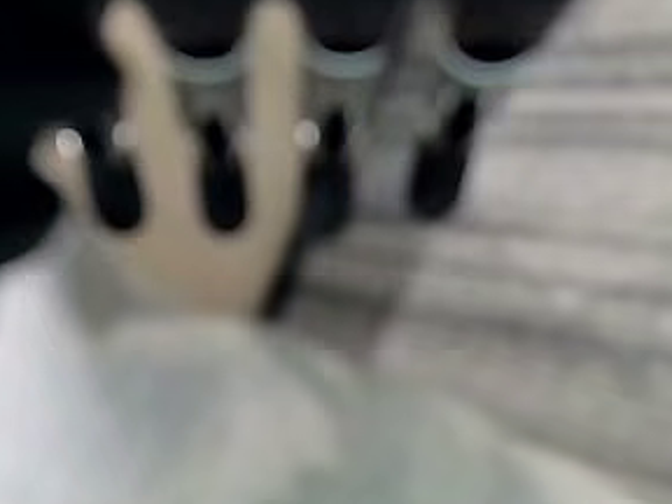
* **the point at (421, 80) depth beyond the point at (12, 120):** 6.9 cm.
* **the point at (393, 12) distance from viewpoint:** 9.3 cm.
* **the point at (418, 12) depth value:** 9.2 cm.
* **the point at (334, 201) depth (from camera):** 17.1 cm.
